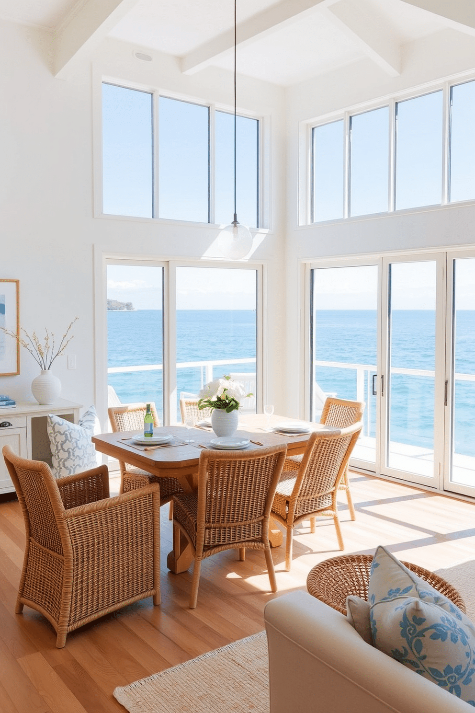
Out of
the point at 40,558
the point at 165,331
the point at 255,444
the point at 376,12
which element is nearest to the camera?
the point at 40,558

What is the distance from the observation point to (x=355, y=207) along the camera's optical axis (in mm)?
5941

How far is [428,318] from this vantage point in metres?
5.27

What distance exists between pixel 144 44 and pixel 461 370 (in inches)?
156

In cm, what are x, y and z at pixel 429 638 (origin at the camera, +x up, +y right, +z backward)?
(-67, 45, -145)

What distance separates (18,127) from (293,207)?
2.84 metres

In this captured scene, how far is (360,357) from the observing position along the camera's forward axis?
5953mm

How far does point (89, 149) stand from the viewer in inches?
210

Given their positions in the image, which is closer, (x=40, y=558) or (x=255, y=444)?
(x=40, y=558)

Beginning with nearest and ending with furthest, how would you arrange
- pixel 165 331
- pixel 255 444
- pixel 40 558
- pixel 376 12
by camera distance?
pixel 40 558
pixel 255 444
pixel 376 12
pixel 165 331

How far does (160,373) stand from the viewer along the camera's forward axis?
5.92m

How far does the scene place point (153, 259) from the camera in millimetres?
5770

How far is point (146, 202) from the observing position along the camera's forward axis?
5.75 metres

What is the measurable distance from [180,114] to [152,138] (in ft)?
1.40

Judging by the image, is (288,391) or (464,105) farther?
(288,391)

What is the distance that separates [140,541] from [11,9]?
4.16 meters

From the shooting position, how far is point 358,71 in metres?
5.72

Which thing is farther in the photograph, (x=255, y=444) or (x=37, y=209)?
(x=37, y=209)

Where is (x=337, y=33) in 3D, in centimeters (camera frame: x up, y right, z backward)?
(276, 85, -524)

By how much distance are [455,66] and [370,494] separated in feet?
11.6

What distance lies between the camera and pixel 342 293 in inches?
241

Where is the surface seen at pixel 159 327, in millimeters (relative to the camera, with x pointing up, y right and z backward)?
(274, -753, -5906)

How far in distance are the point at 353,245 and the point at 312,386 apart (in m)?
1.57
